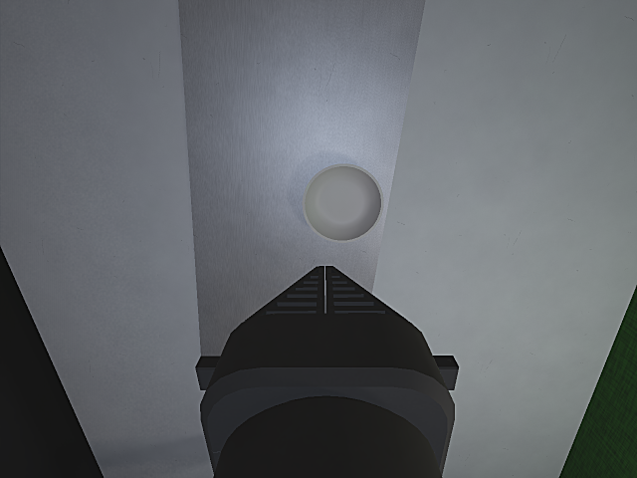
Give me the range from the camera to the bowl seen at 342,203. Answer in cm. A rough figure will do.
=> approximately 37 cm
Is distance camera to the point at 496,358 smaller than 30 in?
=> yep
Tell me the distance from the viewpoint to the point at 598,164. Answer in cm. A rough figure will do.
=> approximately 35 cm
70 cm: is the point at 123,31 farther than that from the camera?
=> nope
